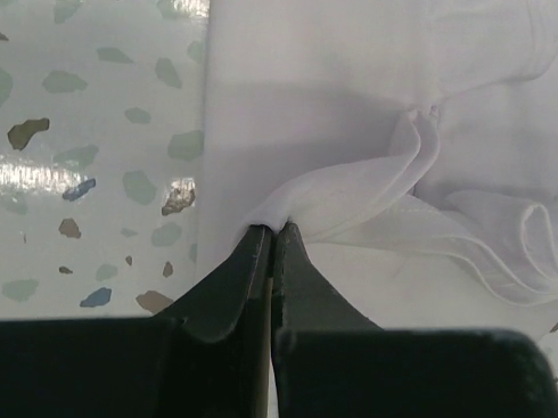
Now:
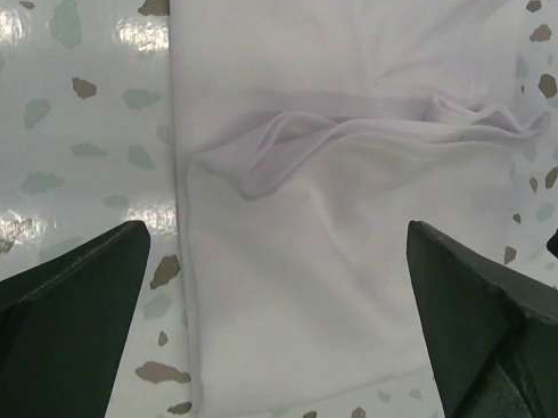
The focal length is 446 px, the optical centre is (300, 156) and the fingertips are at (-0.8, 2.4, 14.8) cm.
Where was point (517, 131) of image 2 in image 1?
out of view
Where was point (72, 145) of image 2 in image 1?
[99, 47]
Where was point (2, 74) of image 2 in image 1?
out of view
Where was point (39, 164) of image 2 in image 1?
[63, 62]
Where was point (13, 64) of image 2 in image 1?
out of view
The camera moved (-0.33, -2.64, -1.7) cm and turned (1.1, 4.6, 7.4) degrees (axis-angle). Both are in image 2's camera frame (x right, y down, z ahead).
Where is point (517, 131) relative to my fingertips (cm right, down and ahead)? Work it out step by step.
Match in image 1: out of view, so can't triangulate
Depth ≈ 31.3 cm
Right of the camera ≈ 15.4 cm
Down from the camera ≈ -1.8 cm
From the fingertips = (right, down, depth) − fingertips = (15.4, -1.8, 31.3) − (-0.8, 2.4, 14.8) = (16.2, -4.2, 16.5) cm
Between the fingers? no
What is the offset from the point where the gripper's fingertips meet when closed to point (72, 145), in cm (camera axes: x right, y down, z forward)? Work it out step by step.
Match in image 1: (99, 47)
Lens distortion: small
With the camera's turn undone = (99, 47) rotated by (-1.1, -4.6, -7.4) degrees = (43, 82)
Disparity in y = 82 − 145 = -63 px
Pixels from centre = 82 − 156 = -74 px
Depth = (focal length × move down − pixels from centre × move ahead) / disparity = (446 × (-2.64) − (-74) × (-1.7)) / (-63) = (-1177.44 − 125.8) / (-63) = -1303.24 / (-63) = 20.7 cm
Right of the camera = (x − centre x) × depth / focal length = (72 − 300) × 20.7 / 446 = -10.6 cm
Down from the camera = (y − centre y) × depth / focal length = (145 − 156) × 20.7 / 446 = -0.5 cm
From the fingertips = (right, down, depth) − fingertips = (-10.6, -0.5, 20.7) − (-0.8, 2.4, 14.8) = (-9.8, -2.9, 5.9) cm
Between the fingers? no
